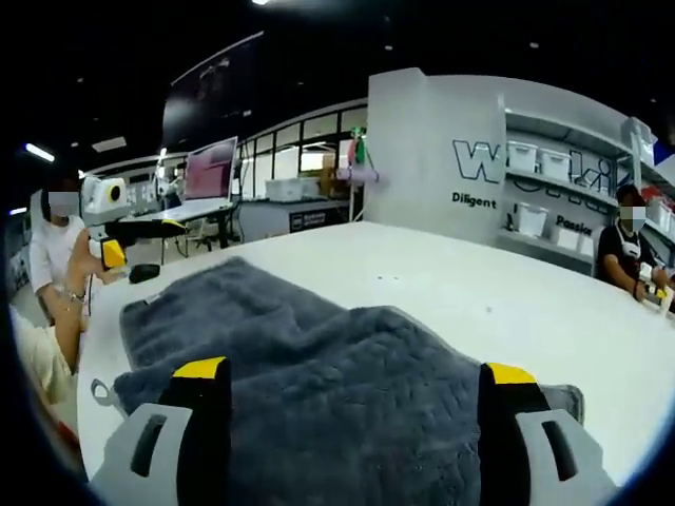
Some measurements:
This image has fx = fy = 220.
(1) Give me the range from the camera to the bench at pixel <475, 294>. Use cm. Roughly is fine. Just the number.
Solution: 40
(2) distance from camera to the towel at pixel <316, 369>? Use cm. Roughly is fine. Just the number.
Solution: 21
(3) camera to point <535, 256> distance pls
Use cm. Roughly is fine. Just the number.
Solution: 185
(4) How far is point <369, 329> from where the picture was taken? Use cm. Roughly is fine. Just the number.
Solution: 26
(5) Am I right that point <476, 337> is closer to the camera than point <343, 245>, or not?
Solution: Yes.
